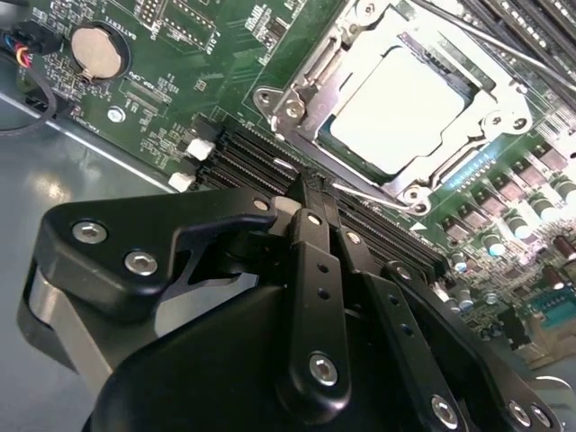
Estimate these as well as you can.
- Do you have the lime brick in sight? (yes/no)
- no
